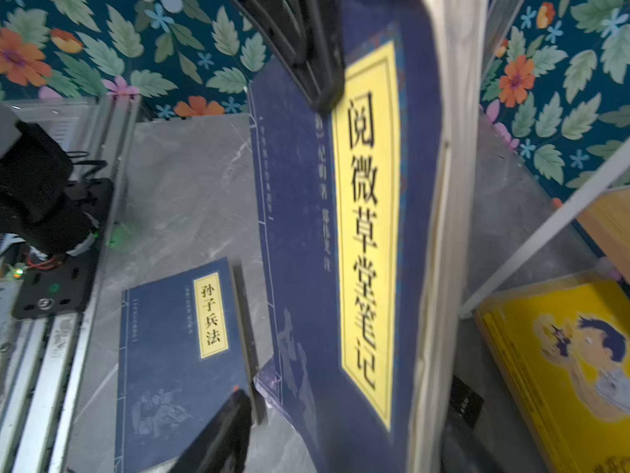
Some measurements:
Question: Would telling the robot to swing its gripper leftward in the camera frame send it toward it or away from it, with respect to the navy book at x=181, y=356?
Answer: toward it

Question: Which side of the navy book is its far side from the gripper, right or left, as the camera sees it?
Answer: left

